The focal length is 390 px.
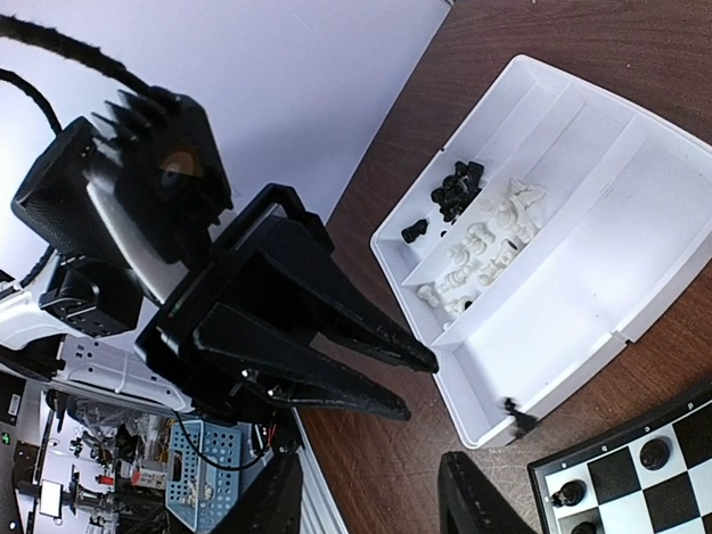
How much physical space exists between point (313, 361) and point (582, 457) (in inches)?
8.08

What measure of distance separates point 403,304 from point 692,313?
25.4 centimetres

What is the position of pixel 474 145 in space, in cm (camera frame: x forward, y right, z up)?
(39.3, 12.8, 13.2)

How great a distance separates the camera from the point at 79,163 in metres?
0.081

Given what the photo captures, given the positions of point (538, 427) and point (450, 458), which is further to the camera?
point (538, 427)

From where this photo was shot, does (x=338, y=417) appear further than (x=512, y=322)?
Yes

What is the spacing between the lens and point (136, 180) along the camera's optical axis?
8.8 centimetres

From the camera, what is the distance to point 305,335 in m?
0.181

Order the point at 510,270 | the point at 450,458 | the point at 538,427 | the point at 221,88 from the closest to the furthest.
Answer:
the point at 450,458
the point at 538,427
the point at 510,270
the point at 221,88

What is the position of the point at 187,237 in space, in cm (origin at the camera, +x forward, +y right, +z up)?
(11.9, -5.5, 1.0)

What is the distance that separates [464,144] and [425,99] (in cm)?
17.9

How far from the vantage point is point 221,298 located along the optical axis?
0.144 meters

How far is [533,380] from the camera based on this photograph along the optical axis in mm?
271

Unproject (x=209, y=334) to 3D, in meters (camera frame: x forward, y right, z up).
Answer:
(0.133, -0.054, -0.024)

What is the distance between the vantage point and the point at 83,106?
0.465 meters

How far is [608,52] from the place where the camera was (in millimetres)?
285

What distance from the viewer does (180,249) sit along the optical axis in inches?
4.64

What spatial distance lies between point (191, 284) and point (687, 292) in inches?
11.55

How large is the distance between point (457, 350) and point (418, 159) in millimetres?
266

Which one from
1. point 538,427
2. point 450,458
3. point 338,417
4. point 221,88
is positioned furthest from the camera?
point 221,88

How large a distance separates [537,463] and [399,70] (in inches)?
25.29

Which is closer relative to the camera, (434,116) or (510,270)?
(510,270)

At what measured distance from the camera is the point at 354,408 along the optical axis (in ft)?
0.457
